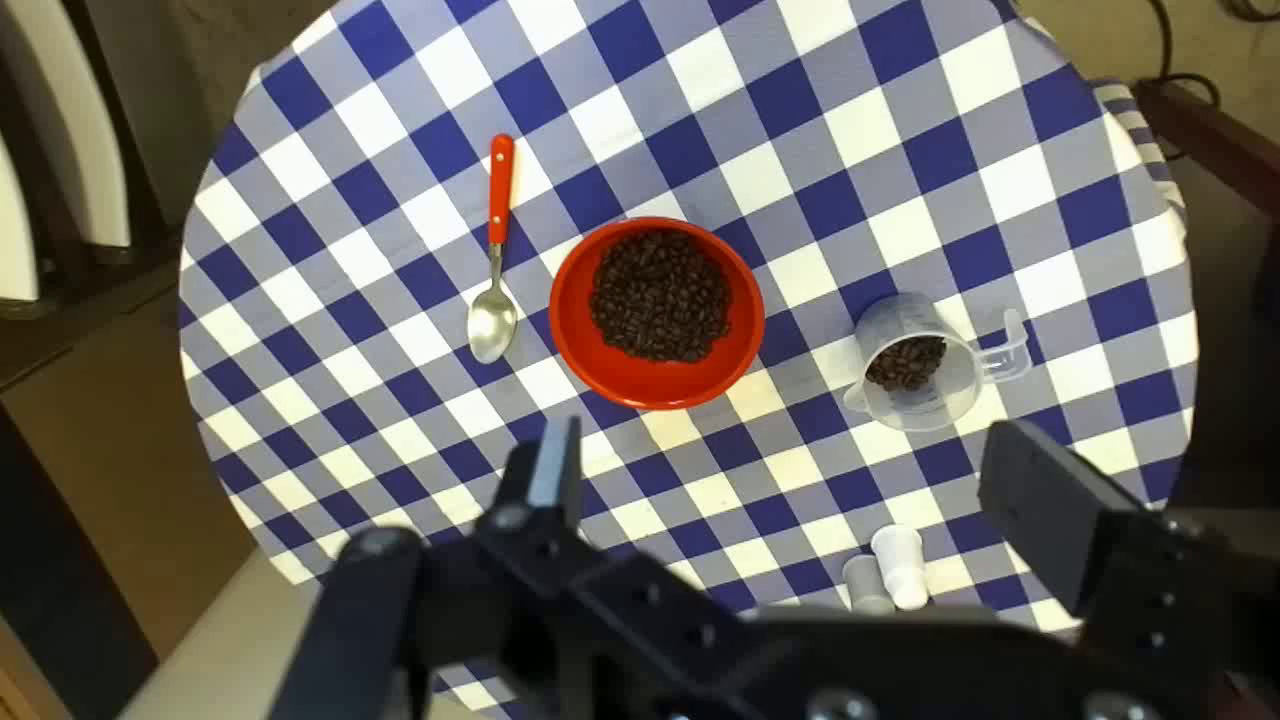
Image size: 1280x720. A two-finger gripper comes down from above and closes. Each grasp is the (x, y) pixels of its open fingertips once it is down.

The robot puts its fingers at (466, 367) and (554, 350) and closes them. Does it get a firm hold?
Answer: No

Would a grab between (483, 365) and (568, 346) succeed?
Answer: No

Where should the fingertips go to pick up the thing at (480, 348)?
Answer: [[462, 325], [530, 324]]

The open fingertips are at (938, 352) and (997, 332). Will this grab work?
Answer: Yes

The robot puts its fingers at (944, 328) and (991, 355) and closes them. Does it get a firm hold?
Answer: No

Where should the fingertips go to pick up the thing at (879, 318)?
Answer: [[856, 373], [976, 328]]

